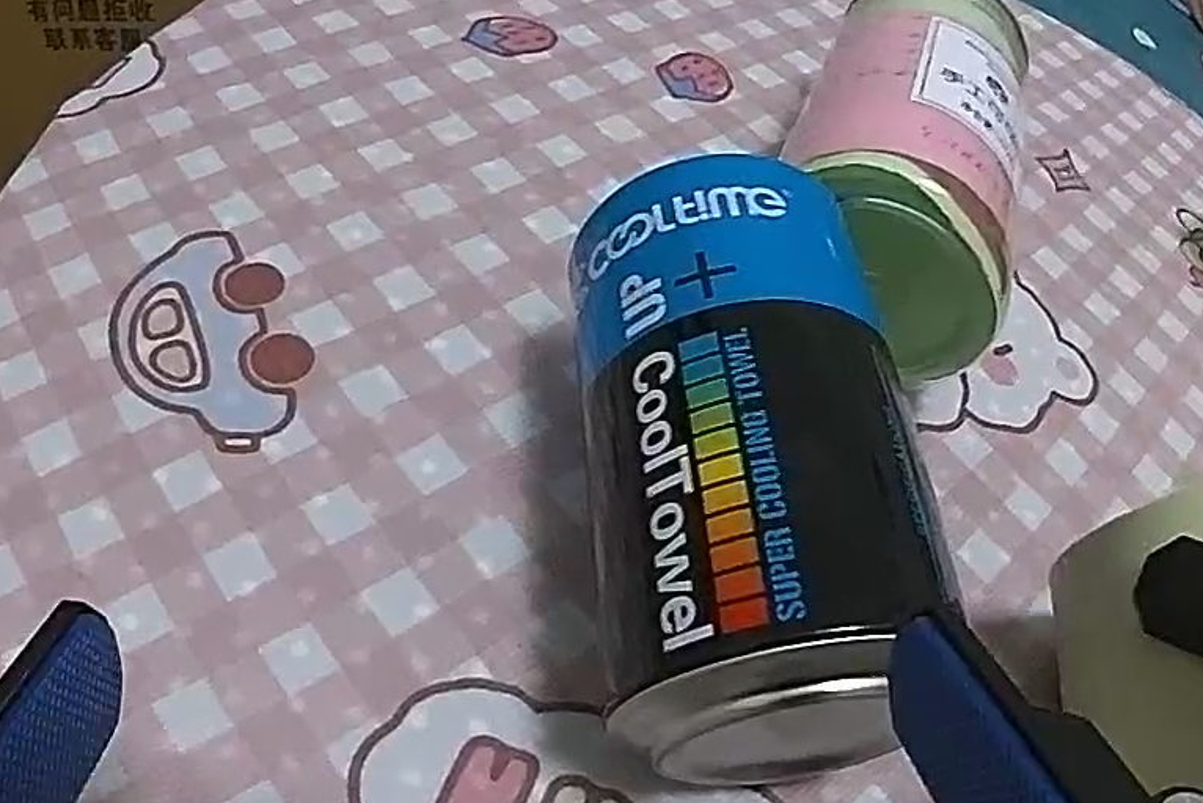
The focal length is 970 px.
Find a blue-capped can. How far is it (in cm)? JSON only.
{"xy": [754, 487], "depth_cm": 14.6}
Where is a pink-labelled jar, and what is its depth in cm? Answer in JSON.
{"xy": [911, 118], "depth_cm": 21.4}
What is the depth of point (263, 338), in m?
0.23
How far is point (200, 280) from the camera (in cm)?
24.3
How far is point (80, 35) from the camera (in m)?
1.00
